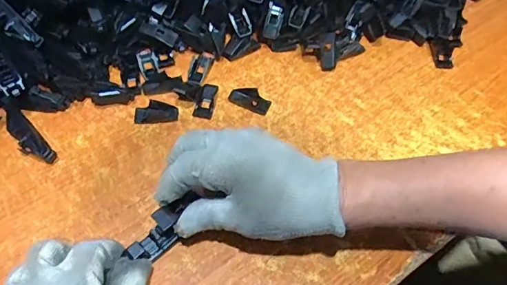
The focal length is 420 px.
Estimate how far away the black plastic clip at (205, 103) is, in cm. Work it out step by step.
Opposite edges: (211, 84), (201, 118)
True size ~ 3.5 cm
Size in pixels = sqrt((211 - 201)**2 + (118 - 84)**2) = 35 px
Distance from the camera = focal length * true size / size in pixels = 420 * 3.5 / 35 = 42.0 cm
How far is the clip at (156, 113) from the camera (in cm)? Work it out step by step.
Opposite edges: (134, 112), (178, 112)
True size ~ 4.2 cm
Size in pixels = 178 - 134 = 44 px
Distance from the camera = focal length * true size / size in pixels = 420 * 4.2 / 44 = 40.1 cm
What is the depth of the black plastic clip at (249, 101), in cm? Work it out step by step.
Opposite edges: (232, 90), (269, 107)
True size ~ 4.1 cm
Size in pixels = sqrt((269 - 232)**2 + (107 - 90)**2) = 41 px
Distance from the camera = focal length * true size / size in pixels = 420 * 4.1 / 41 = 42.0 cm
